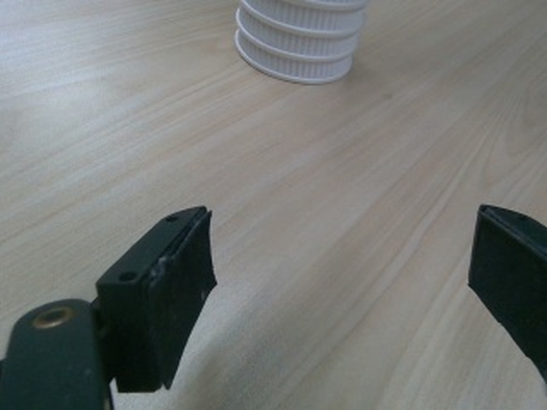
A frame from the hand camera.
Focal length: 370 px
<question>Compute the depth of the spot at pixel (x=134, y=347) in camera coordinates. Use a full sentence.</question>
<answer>Along the camera's viewing axis, the spot at pixel (x=134, y=347) is 6.8 cm out.</answer>
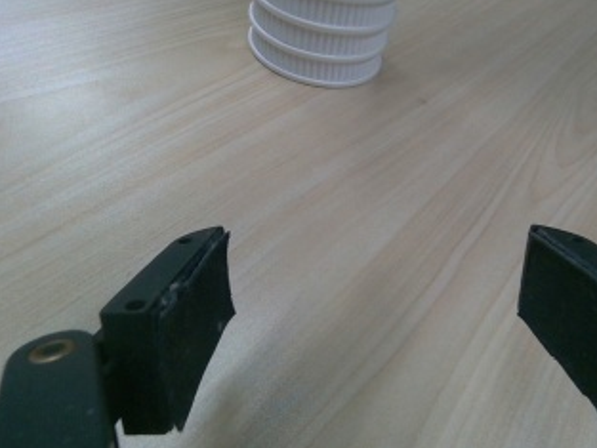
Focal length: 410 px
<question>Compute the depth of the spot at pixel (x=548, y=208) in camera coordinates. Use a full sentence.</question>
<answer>Along the camera's viewing axis, the spot at pixel (x=548, y=208) is 18.5 cm out.</answer>
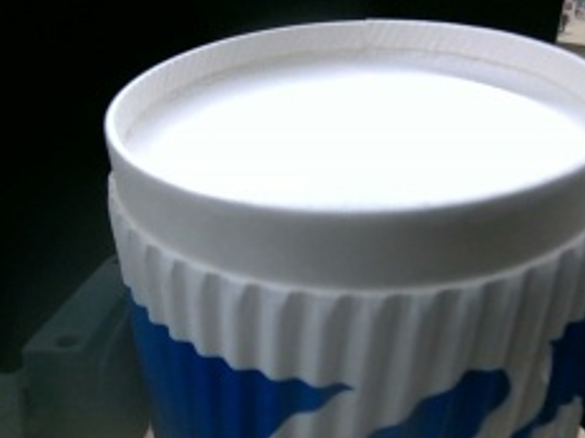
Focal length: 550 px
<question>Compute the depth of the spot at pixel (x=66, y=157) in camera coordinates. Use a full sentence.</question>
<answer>Along the camera's viewing axis, the spot at pixel (x=66, y=157) is 119.5 cm out.</answer>
